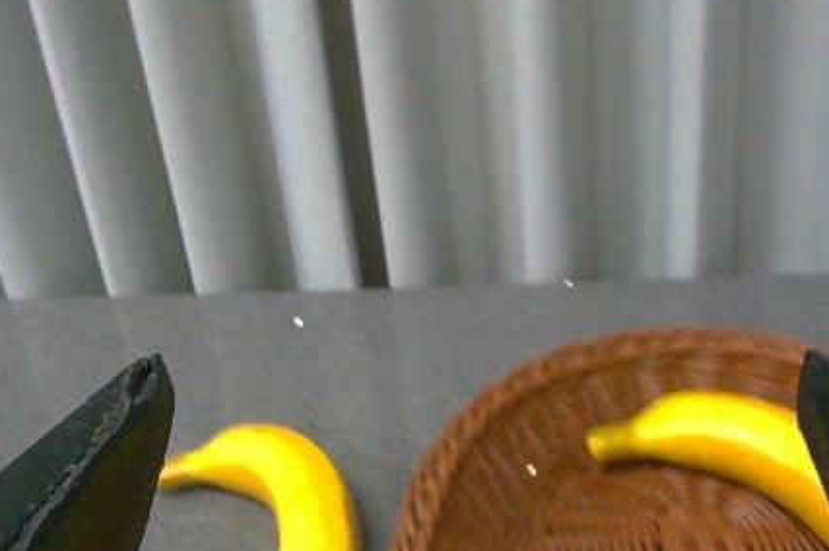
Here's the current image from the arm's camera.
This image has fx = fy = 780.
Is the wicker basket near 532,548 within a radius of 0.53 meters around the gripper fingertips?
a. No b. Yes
b
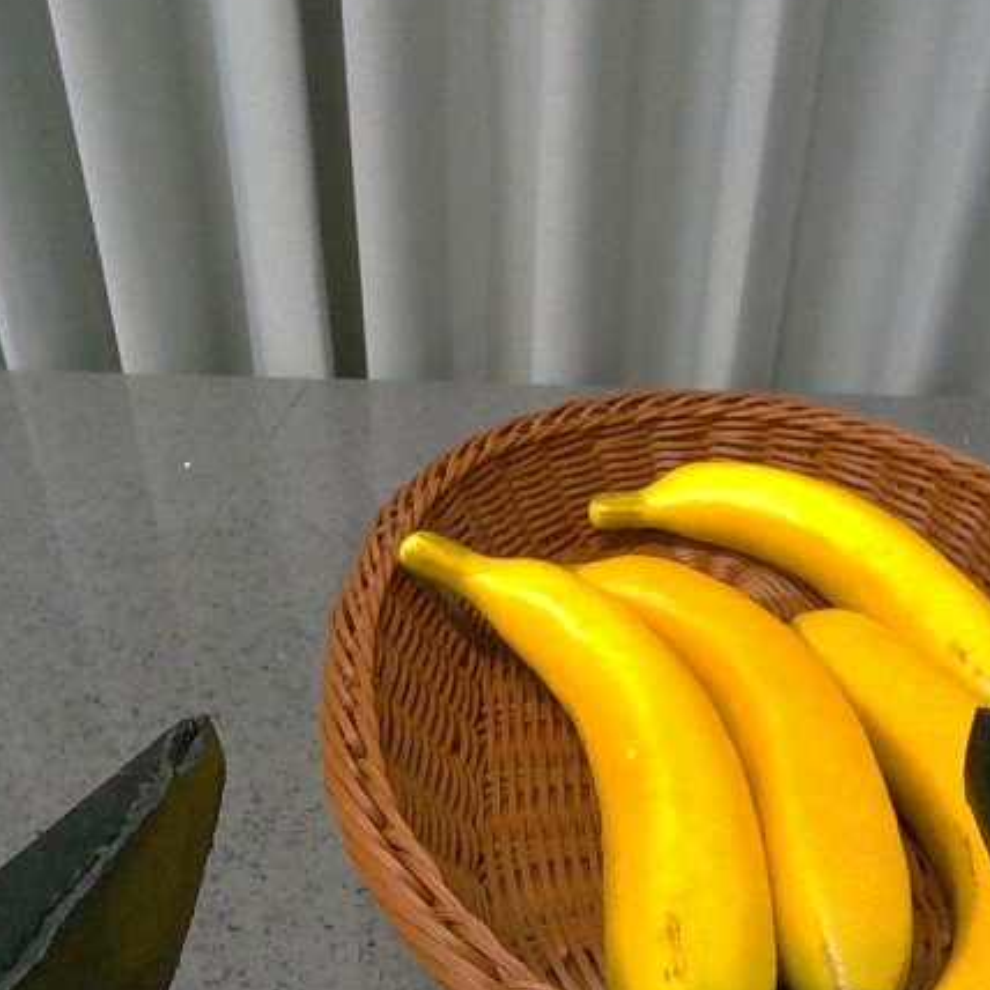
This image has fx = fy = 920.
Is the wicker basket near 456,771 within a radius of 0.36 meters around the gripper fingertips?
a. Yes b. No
a
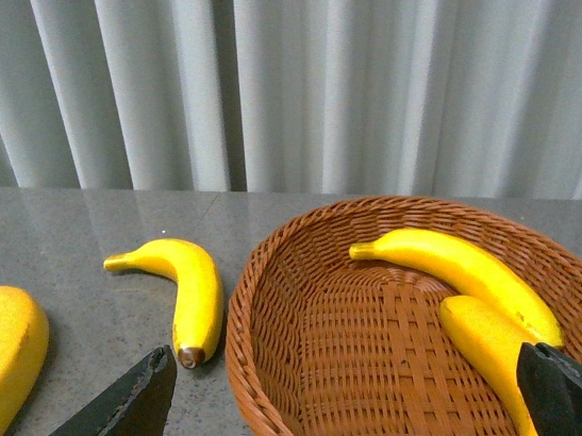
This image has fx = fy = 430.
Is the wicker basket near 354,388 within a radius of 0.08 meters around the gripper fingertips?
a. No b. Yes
a
